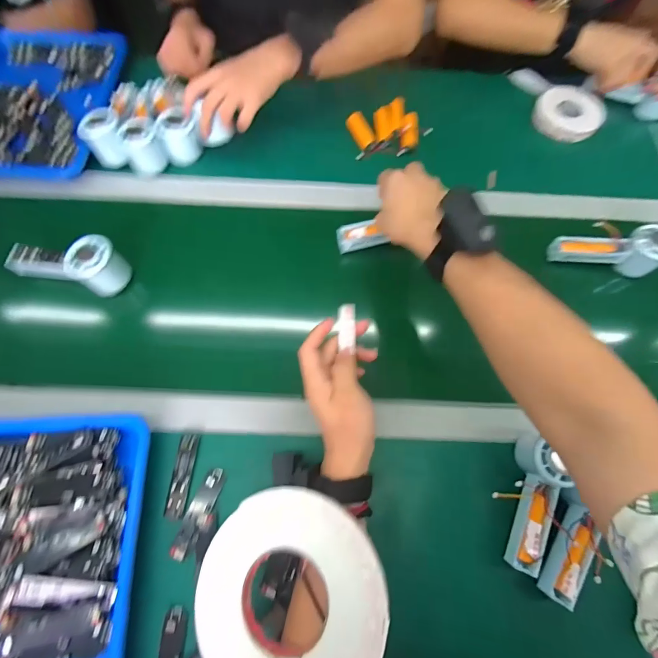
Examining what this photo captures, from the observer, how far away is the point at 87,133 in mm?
540

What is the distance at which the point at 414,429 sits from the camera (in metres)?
0.51

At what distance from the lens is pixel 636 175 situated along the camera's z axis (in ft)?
2.16

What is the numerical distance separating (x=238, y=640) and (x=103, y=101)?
2.576 feet

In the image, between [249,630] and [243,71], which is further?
[243,71]

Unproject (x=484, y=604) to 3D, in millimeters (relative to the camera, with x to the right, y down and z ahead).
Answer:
(180, 318, 417)

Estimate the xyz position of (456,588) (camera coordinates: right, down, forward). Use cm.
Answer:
(15.1, 30.9, 43.0)

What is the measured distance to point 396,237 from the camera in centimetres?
43.0

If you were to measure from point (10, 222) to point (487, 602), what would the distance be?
82.7 centimetres

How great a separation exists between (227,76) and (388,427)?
56.1 centimetres

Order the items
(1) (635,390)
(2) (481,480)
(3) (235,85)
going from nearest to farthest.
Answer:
(1) (635,390) → (2) (481,480) → (3) (235,85)

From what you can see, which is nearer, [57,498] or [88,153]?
[57,498]

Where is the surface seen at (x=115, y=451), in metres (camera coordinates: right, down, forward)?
(-0.244, 0.139, 0.413)

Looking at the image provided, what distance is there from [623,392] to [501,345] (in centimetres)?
9.4

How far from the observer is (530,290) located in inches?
12.22

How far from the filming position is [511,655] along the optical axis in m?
0.40

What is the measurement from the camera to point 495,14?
2.035 ft

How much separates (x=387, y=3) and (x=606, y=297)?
1107 millimetres

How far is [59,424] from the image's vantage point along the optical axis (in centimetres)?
49.4

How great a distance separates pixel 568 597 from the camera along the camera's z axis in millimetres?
373

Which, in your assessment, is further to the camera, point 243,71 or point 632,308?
point 632,308

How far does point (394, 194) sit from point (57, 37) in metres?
0.73

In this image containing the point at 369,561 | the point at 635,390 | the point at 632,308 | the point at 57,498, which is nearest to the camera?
the point at 635,390
